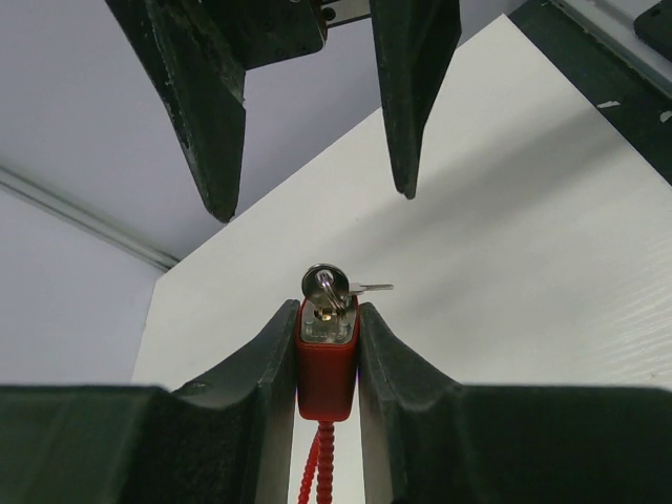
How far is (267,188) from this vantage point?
0.702 m

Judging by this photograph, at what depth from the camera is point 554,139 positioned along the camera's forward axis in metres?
0.340

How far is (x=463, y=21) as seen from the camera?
0.523m

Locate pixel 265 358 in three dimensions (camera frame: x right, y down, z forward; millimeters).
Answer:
(-17, 23, 92)

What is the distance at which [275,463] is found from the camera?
8.5 centimetres

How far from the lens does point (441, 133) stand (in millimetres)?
438

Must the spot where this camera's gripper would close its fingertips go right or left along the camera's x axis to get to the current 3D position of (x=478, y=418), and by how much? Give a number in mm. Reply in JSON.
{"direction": "right", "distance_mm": 16}

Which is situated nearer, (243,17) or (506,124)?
(243,17)

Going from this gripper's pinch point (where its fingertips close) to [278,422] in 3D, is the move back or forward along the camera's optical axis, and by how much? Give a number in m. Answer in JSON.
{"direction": "back", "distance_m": 0.060}

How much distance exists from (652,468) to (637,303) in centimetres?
26.6

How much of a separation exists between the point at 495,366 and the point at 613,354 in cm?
7.2

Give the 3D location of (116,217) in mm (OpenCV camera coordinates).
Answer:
(-393, -71, 716)

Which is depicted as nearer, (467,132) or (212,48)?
(212,48)

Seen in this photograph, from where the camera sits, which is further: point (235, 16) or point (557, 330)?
point (557, 330)

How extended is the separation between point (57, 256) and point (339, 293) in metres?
0.684

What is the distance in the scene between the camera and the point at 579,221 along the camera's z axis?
0.293 meters

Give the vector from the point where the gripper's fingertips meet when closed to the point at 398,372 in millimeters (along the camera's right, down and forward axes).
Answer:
(16, 5, -65)

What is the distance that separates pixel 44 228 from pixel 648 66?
79.2 cm

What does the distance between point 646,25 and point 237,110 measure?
0.351m

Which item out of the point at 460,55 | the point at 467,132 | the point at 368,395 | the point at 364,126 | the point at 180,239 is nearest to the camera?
the point at 368,395

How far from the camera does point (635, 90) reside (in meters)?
0.327

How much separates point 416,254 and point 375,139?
0.668ft

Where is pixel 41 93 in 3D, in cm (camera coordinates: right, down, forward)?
(-40.1, -22.2, 54.4)

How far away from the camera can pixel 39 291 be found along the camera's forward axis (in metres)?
0.593

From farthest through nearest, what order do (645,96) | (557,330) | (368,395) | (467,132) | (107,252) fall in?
(107,252)
(467,132)
(645,96)
(557,330)
(368,395)

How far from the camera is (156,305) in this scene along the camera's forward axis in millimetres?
714

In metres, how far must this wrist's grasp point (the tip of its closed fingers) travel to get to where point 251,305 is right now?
0.386
